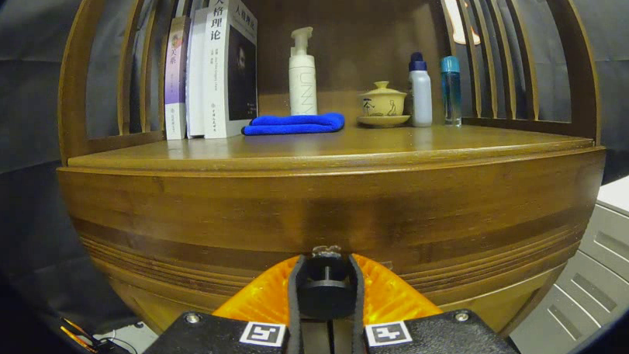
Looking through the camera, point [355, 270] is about 12.5 centimeters away.
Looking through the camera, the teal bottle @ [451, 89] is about 36.4 centimeters away.
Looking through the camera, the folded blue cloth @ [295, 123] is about 34.5 centimeters away.
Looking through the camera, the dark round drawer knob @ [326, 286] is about 11.9 centimeters away.
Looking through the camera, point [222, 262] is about 17.5 centimeters away.
